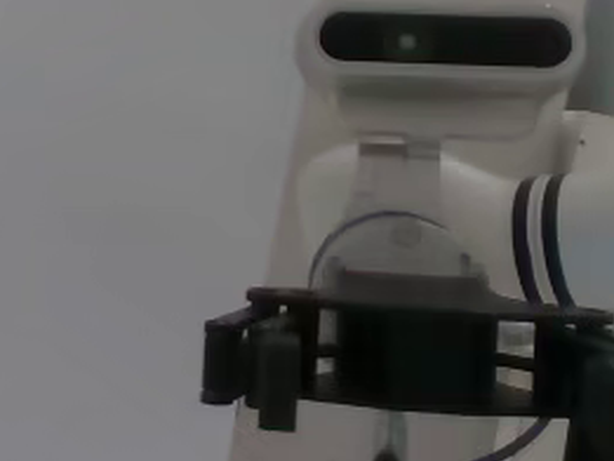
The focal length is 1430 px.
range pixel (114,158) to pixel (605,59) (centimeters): 188.0
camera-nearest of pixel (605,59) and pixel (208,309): pixel (208,309)
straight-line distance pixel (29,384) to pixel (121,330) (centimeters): 6.4
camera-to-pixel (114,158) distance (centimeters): 86.3
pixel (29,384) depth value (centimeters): 86.2
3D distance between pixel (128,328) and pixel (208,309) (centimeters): 5.0
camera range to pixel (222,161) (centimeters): 86.6
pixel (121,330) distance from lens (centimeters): 86.5
